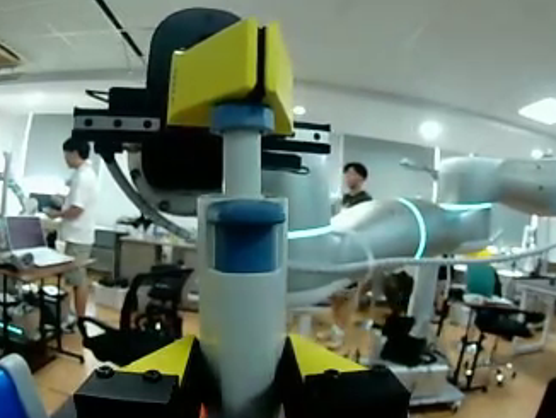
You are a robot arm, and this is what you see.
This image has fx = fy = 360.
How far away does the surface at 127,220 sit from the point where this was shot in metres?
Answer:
4.24
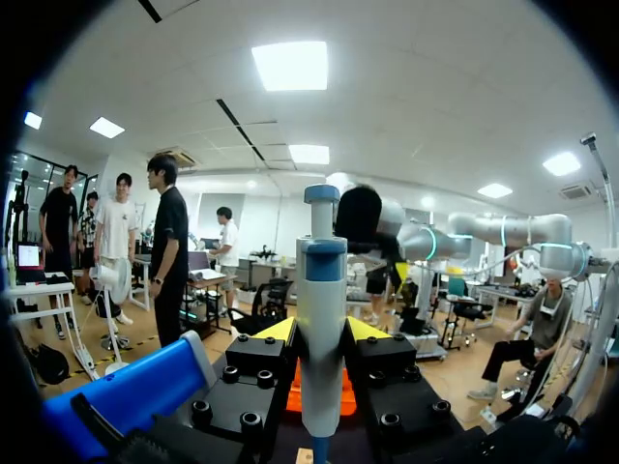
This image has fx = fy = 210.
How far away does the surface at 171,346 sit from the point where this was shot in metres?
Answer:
0.17
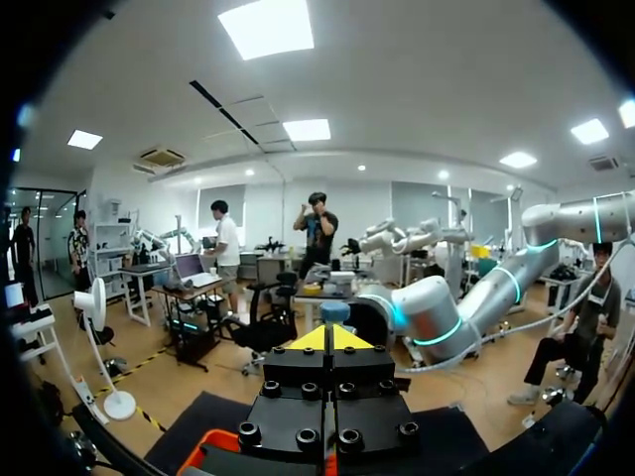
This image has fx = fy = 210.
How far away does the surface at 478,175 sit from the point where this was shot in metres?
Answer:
3.46
